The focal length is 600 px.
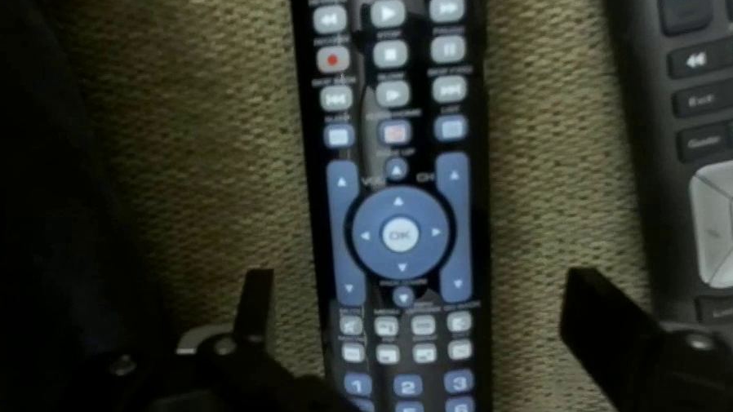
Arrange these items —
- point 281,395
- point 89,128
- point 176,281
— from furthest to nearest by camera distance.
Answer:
point 176,281 > point 89,128 > point 281,395

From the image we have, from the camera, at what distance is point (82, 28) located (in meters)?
0.163

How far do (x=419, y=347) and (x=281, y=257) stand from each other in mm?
50

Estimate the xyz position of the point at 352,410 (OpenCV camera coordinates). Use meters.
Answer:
(-0.002, 0.031, 0.091)

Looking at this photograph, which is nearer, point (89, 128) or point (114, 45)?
point (89, 128)

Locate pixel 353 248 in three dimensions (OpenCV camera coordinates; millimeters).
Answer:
(-4, 11, 154)

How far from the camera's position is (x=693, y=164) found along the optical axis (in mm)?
158

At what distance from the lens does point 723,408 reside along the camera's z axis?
0.096 m

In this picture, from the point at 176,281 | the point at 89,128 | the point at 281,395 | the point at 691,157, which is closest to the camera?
the point at 281,395

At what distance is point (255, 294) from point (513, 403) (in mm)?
100

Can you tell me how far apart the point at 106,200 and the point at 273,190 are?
5.5 centimetres

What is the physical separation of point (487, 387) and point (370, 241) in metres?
0.054

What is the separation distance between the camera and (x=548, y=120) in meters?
0.176

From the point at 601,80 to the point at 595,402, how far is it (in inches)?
3.93

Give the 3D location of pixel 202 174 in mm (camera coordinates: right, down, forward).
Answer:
(-49, -9, 174)

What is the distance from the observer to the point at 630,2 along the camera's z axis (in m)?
0.153

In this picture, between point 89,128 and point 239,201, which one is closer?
point 89,128

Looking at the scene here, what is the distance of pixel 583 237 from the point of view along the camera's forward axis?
18.3 centimetres

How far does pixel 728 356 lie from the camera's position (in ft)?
0.397

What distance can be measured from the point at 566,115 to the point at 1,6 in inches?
5.62

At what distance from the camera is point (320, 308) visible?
16.3 cm

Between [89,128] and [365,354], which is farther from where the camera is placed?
[365,354]

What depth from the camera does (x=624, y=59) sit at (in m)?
0.162
